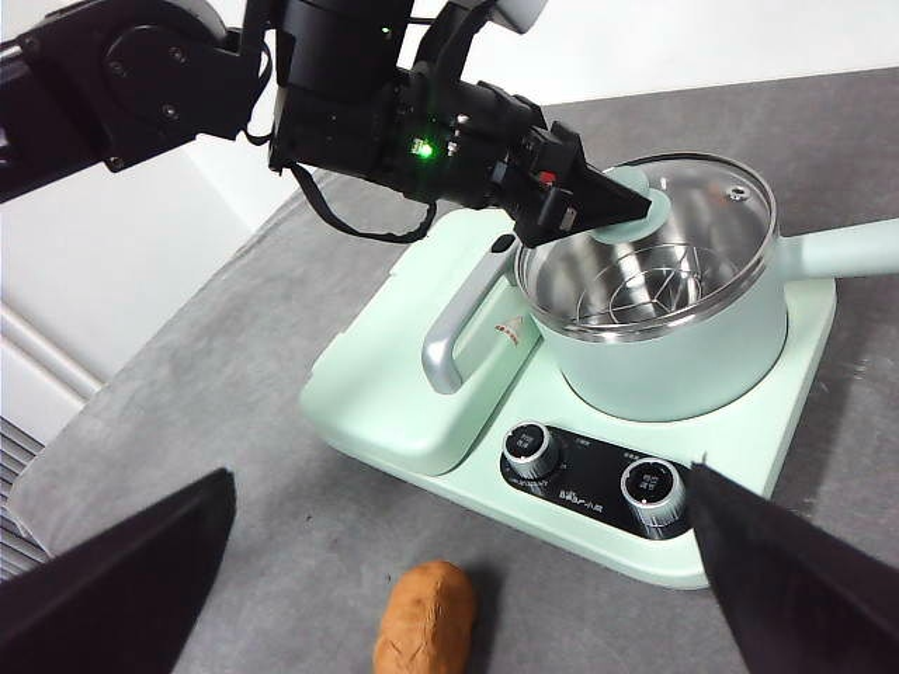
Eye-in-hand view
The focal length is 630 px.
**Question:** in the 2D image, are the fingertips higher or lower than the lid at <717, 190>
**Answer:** lower

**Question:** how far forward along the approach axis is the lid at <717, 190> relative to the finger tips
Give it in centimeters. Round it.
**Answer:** 29cm

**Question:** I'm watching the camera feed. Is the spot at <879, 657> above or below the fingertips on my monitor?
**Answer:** below

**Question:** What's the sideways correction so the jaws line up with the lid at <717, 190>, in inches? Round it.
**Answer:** right 6in

